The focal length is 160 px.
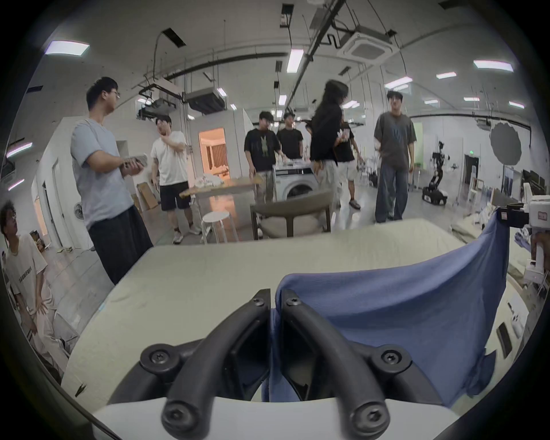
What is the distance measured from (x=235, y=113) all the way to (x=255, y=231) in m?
6.188

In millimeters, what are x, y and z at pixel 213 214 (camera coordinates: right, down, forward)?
(-699, -61, 1755)

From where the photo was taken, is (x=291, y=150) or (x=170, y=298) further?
(x=291, y=150)

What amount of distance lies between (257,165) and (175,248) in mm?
1739

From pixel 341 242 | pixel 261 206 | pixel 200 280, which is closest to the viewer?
pixel 200 280

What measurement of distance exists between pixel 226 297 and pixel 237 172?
6.576 m

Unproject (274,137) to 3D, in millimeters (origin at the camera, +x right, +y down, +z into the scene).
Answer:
(-14, -1245, 2240)

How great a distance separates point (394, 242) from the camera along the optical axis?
0.718 meters

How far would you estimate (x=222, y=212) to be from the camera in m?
1.797

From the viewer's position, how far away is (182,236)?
2234 mm

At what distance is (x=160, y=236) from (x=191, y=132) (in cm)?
538.1

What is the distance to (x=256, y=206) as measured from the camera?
1208 mm

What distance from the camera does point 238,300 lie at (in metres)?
0.515

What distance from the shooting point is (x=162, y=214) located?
358.8cm

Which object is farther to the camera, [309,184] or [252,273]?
[309,184]

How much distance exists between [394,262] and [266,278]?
0.570 m

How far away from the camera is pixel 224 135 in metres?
5.862

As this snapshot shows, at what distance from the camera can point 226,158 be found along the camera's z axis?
20.558 ft

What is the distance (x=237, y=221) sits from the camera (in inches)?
109.41

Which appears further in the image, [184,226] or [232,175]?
[232,175]

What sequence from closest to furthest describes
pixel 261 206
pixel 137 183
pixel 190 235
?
pixel 261 206
pixel 190 235
pixel 137 183

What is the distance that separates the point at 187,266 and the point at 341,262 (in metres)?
0.716

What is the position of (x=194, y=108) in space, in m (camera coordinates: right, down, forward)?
(-2.904, -4.020, 4.482)
